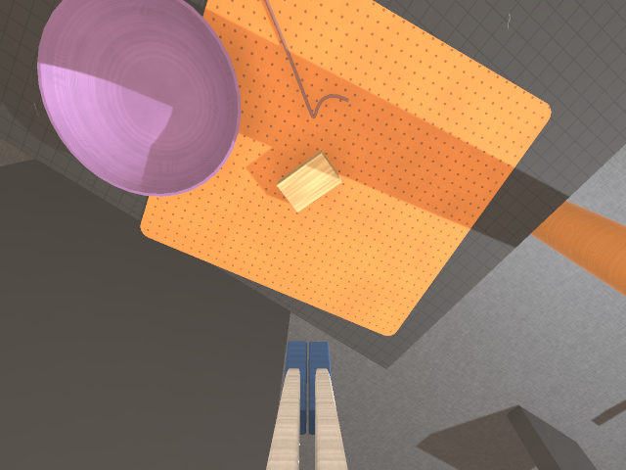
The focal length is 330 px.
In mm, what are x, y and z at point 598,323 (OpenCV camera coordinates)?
(1096, 340, 1283)

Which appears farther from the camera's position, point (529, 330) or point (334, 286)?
point (529, 330)

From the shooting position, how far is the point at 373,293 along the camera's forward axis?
44.3 centimetres

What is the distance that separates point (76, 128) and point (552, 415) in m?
1.95

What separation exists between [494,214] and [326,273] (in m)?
0.22

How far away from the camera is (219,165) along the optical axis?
1.106 feet

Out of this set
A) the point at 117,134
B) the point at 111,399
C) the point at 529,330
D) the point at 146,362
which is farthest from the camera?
the point at 529,330

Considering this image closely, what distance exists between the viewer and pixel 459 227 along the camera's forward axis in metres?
0.41

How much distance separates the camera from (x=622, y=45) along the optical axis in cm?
33.0

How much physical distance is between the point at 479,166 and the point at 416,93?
0.11m

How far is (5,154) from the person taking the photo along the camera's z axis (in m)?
1.07

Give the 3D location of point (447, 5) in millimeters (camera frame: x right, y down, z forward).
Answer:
(129, -220, 320)

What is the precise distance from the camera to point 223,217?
40.5cm

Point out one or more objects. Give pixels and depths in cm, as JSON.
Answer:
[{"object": "block", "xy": [309, 181], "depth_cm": 36.3}, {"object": "bowl", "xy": [140, 92], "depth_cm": 34.8}]

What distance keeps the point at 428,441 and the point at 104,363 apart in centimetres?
150.2

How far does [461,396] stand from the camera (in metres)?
1.44

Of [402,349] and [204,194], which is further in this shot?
[402,349]

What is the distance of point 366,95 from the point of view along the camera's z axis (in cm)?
35.0
